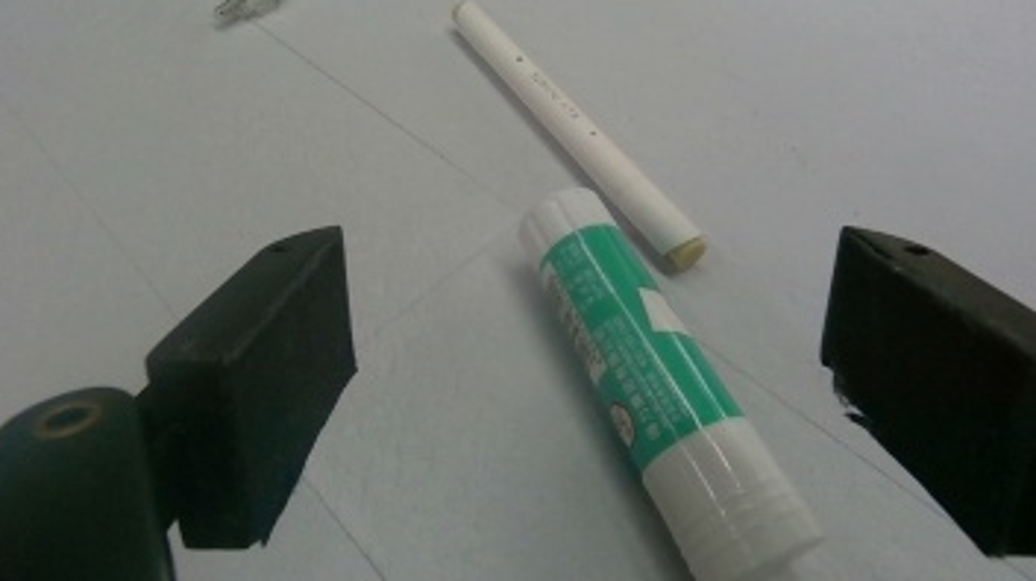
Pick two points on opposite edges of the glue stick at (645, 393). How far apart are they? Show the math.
Real span ~ 2.5 cm
Edge pixels: (609, 418), (704, 355)
Apparent span = sqrt((704 - 609)**2 + (418 - 355)**2) = 114 px
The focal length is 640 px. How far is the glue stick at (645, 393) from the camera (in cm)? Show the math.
Depth = focal length * real span / apparent span = 640 * 2.5 / 114 = 14.0 cm
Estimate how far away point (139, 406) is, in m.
0.063
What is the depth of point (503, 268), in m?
0.185
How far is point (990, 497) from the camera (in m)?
0.071
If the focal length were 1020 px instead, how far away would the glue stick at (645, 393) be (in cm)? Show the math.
Depth = focal length * real span / apparent span = 1020 * 2.5 / 114 = 22.4 cm
